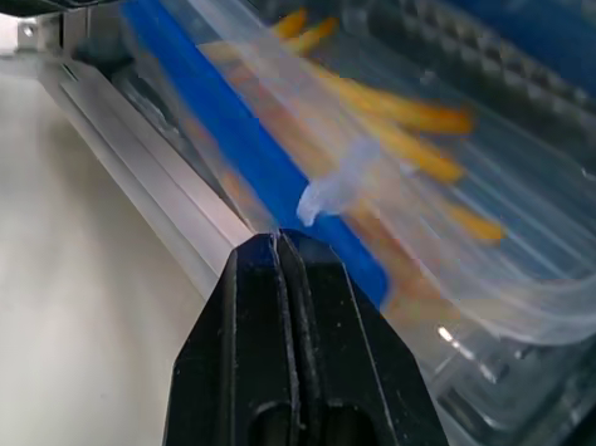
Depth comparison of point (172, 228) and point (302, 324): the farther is point (172, 228).
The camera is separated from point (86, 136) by 18.5 centimetres.
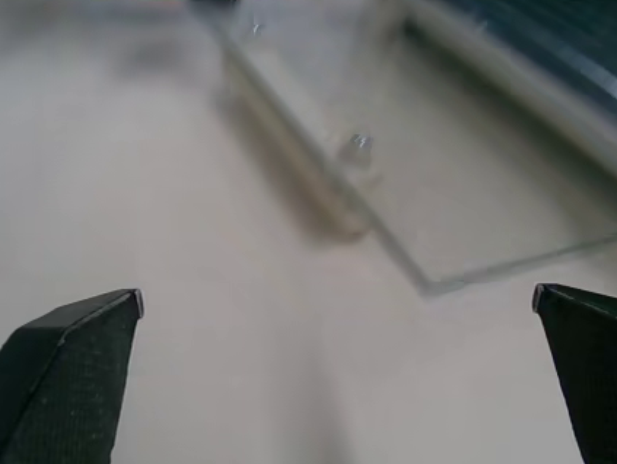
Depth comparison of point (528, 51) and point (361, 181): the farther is point (528, 51).
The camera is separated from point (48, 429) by 6.6 centimetres.
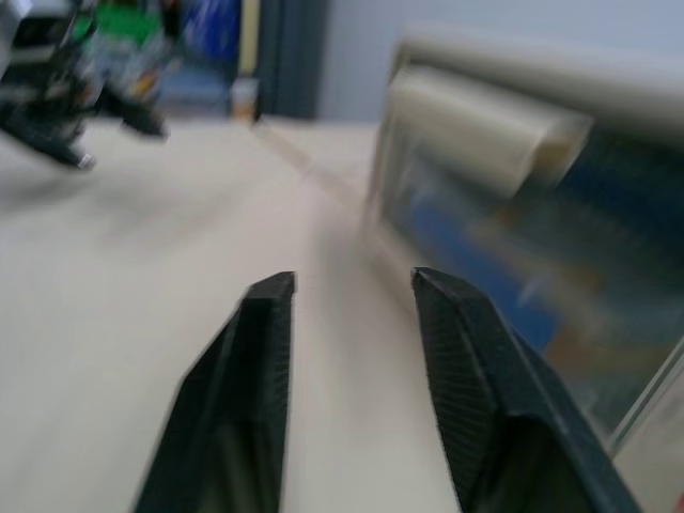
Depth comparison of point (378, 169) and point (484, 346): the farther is point (378, 169).
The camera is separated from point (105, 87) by 36.6 centimetres.
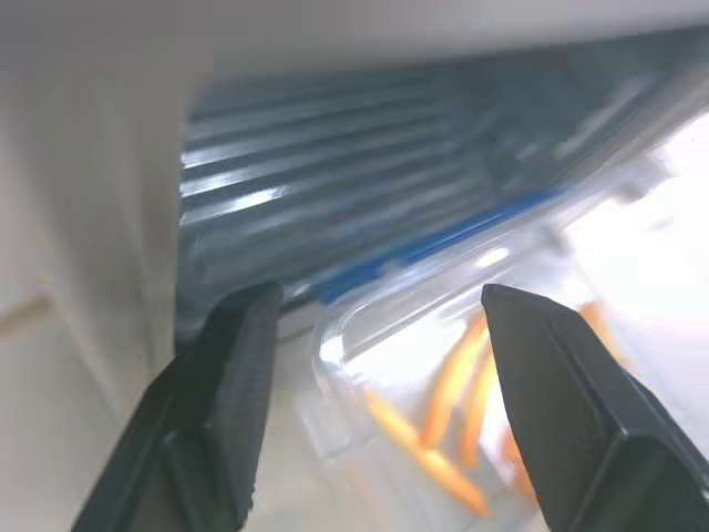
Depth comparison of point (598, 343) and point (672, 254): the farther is point (672, 254).
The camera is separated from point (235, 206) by 19.6 centimetres.
